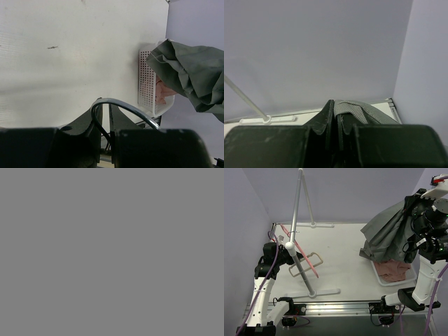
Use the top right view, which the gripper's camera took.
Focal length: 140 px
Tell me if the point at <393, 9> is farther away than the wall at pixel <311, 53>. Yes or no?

no

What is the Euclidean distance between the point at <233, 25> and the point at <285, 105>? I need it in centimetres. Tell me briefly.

That's roughly 50 centimeters.

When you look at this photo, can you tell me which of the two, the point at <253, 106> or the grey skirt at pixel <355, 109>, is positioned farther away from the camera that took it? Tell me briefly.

The point at <253, 106> is the more distant one.

